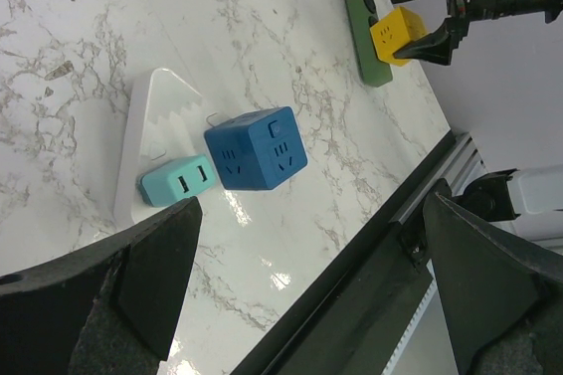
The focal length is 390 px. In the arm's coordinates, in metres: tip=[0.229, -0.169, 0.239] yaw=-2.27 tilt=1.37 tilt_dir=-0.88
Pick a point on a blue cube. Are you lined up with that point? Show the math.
Blue cube: pixel (257, 151)
Spot straight below the gripper: (122, 268)
Offset right in the image ≈ 0.061 m
Offset up in the image ≈ 0.089 m
Image right, in the arm's axes = (cos(yaw), sin(yaw)) = (cos(-2.27), sin(-2.27)) = (-0.644, -0.765)
Image up, in the arm's axes = (-sin(yaw), cos(yaw)) = (0.765, -0.644)
Move = offset right × image right + offset up × image up = 0.061 × (-0.644, -0.765) + 0.089 × (0.765, -0.644) = (0.029, -0.104) m
Goal = tip + move = (0.229, -0.169) + (0.029, -0.104) = (0.258, -0.273) m
Distance to move = √(0.029² + (-0.104)²) = 0.108 m
Lined up (within 0.02 m)? 0.108 ≥ 0.02, so no
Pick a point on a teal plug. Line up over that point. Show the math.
Teal plug: pixel (182, 178)
Spot straight below the gripper: (122, 268)
Offset right in the image ≈ 0.007 m
Offset up in the image ≈ 0.055 m
Image right, in the arm's axes = (cos(yaw), sin(yaw)) = (cos(-2.27), sin(-2.27)) = (-0.644, -0.765)
Image up, in the arm's axes = (-sin(yaw), cos(yaw)) = (0.765, -0.644)
Move = offset right × image right + offset up × image up = 0.007 × (-0.644, -0.765) + 0.055 × (0.765, -0.644) = (0.038, -0.041) m
Goal = tip + move = (0.229, -0.169) + (0.038, -0.041) = (0.267, -0.210) m
Distance to move = √(0.038² + (-0.041)²) = 0.056 m
Lined up before moving (within 0.02 m)? 0.056 ≥ 0.02, so no
